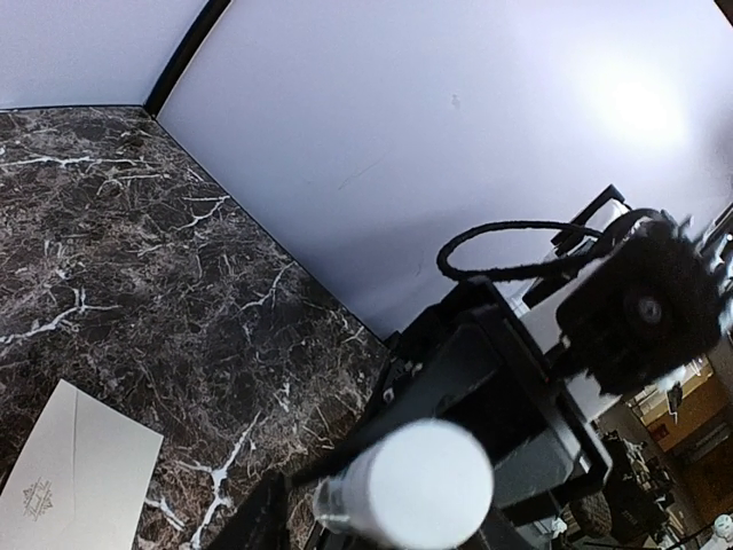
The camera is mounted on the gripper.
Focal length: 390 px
1. how far ahead along the gripper direction is the envelope
(1) 1.5 inches
(2) 4.9 inches
(3) 0.8 inches
(4) 2.7 inches
4
2. distance left right from fingers to the envelope?
(1) left: 8.7 inches
(2) right: 8.7 inches
1
3. To center the gripper's aim on the envelope, which vertical direction in the camera picture?
(1) down
(2) up
1
